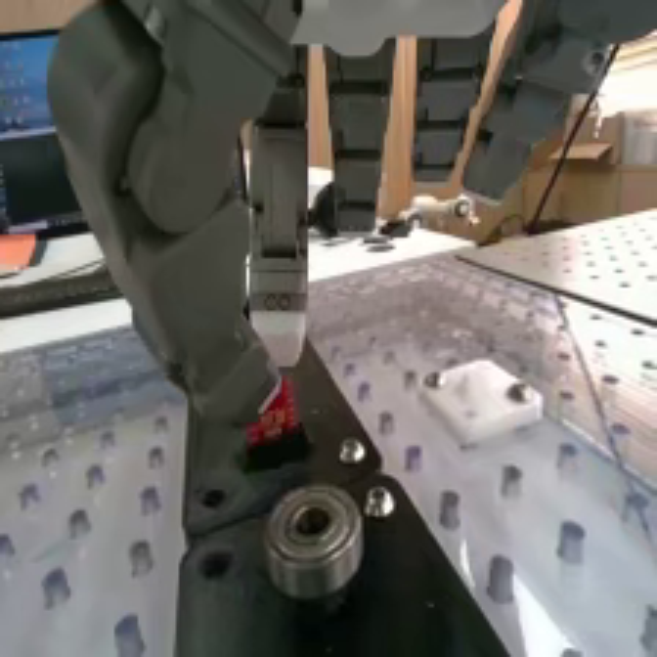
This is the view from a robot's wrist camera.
the round metal knob how wide
Use centimetres.
=> 2.3 centimetres
Compute the norm of the vector from the black plate to the round metal knob. Use centimetres.
=> 2.1 centimetres
Estimate the distance between the camera and the white block. Use centimetres.
=> 16.6 centimetres
